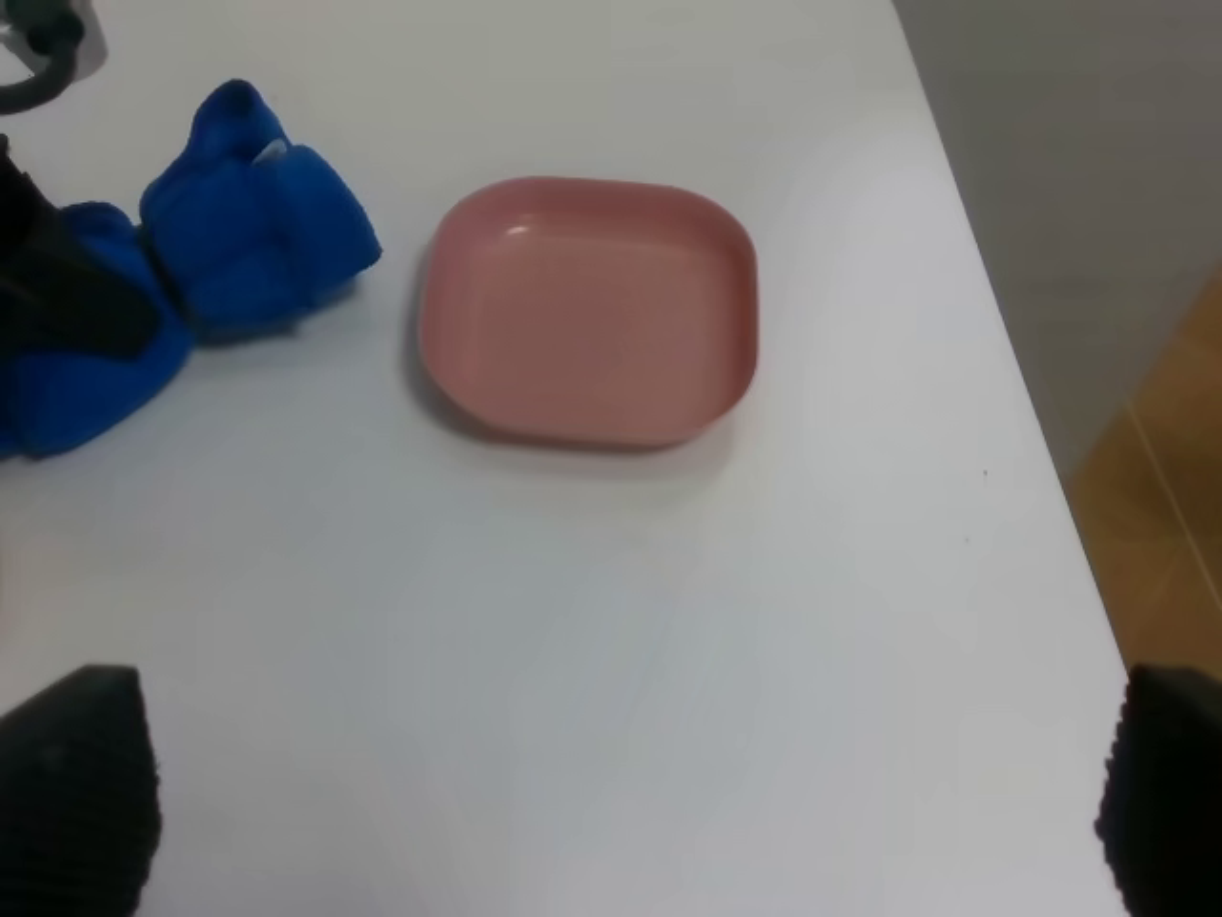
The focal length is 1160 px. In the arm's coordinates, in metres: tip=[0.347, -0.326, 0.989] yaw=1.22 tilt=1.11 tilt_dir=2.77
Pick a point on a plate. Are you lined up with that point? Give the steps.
Plate: at (587, 310)
Spot straight below the gripper: below the picture
Gap right in the picture ~ 0.010 m
Gap up in the picture ~ 0.332 m
Picture right, in the arm's axes = (cos(yaw), sin(yaw)) = (cos(1.22), sin(1.22)) = (0.344, 0.939)
Picture up, in the arm's axes = (-sin(yaw), cos(yaw)) = (-0.939, 0.344)
Move = gap right * picture right + gap up * picture up = 0.010 * (0.344, 0.939) + 0.332 * (-0.939, 0.344) = (-0.308, 0.124) m
Goal = tip + move = (0.347, -0.326) + (-0.308, 0.124) = (0.039, -0.202) m
Length of the move = sqrt((-0.308)**2 + 0.124**2) = 0.332 m
Lined up (within 0.02 m)? 0.332 >= 0.02, so no
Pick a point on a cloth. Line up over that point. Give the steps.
Cloth: at (237, 241)
Spot straight below the gripper: below the picture
Gap right in the picture ~ -0.128 m
Gap up in the picture ~ 0.304 m
Picture right, in the arm's axes = (cos(yaw), sin(yaw)) = (cos(1.22), sin(1.22)) = (0.344, 0.939)
Picture up, in the arm's axes = (-sin(yaw), cos(yaw)) = (-0.939, 0.344)
Move = gap right * picture right + gap up * picture up = -0.128 * (0.344, 0.939) + 0.304 * (-0.939, 0.344) = (-0.329, -0.016) m
Goal = tip + move = (0.347, -0.326) + (-0.329, -0.016) = (0.018, -0.342) m
Length of the move = sqrt((-0.329)**2 + (-0.016)**2) = 0.329 m
Already lined up (within 0.02 m)? 0.329 >= 0.02, so no
